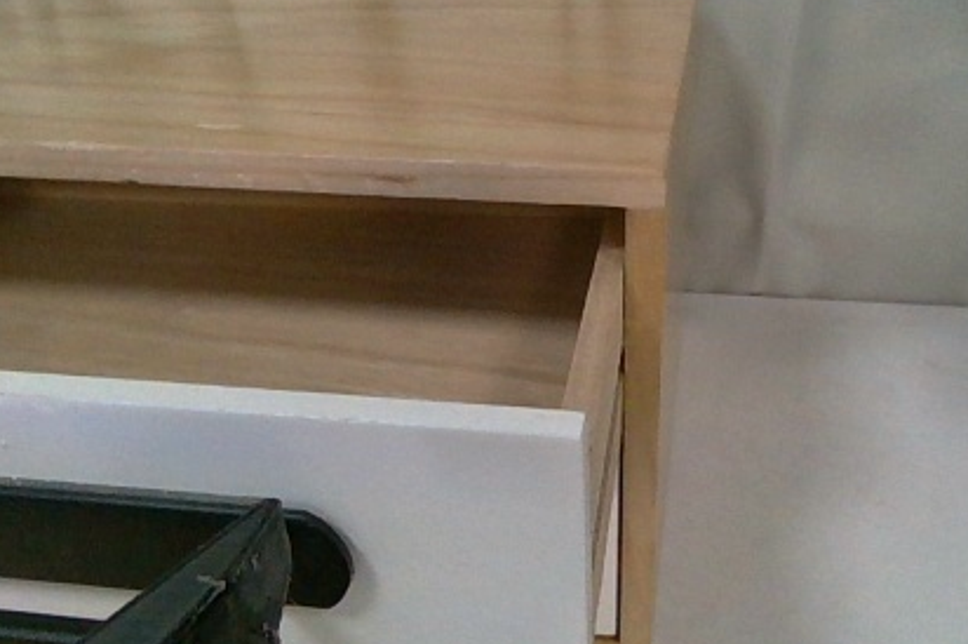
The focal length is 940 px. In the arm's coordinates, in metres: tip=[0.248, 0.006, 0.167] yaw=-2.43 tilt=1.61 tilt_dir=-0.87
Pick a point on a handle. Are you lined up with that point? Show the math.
Handle: at (38, 539)
Going straight down, the gripper lands: below the picture
Offset right in the picture: about -0.125 m
Offset up in the picture: about 0.076 m
Picture right, in the arm's axes = (cos(yaw), sin(yaw)) = (cos(-2.43), sin(-2.43)) = (-0.757, -0.653)
Picture up, in the arm's axes = (-sin(yaw), cos(yaw)) = (0.653, -0.757)
Move = offset right * picture right + offset up * picture up = -0.125 * (-0.757, -0.653) + 0.076 * (0.653, -0.757) = (0.144, 0.024) m
New position = tip + move = (0.248, 0.006) + (0.144, 0.024) = (0.392, 0.030) m
Distance to move = sqrt(0.144^2 + 0.024^2) = 0.146 m
Lined up (within 0.02 m)? 0.146 >= 0.02, so no
